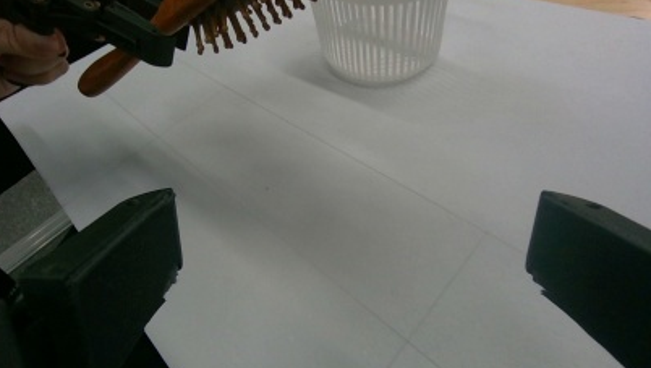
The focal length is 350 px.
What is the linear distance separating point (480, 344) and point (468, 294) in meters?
0.029

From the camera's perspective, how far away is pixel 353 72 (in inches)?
13.60

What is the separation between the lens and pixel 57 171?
0.352m

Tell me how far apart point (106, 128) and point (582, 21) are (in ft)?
1.692

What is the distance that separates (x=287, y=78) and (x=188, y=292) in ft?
0.794

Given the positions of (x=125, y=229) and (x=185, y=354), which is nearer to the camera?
(x=125, y=229)

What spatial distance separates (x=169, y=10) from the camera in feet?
0.646

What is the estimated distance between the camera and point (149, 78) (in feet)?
1.403

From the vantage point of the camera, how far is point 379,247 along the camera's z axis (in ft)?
0.811

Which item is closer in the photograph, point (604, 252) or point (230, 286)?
point (604, 252)

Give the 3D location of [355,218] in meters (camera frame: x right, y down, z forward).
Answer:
(0.022, 0.025, 0.265)

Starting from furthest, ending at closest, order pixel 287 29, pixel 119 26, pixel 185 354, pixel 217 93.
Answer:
pixel 287 29
pixel 217 93
pixel 185 354
pixel 119 26

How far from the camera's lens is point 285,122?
1.119 feet

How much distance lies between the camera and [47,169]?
0.356 meters

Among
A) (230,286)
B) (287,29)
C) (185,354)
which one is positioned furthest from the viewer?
(287,29)

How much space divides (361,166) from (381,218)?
0.053 metres

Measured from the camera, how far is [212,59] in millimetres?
434

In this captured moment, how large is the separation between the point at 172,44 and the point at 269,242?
14.7 cm

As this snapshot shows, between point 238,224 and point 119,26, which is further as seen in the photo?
point 238,224

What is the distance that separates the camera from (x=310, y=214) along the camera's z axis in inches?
10.75

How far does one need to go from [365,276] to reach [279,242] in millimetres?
69

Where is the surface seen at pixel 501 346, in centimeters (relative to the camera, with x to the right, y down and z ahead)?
(9.9, 9.2, 19.9)

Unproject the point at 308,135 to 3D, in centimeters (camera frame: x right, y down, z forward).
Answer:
(-1.6, -4.5, 32.6)
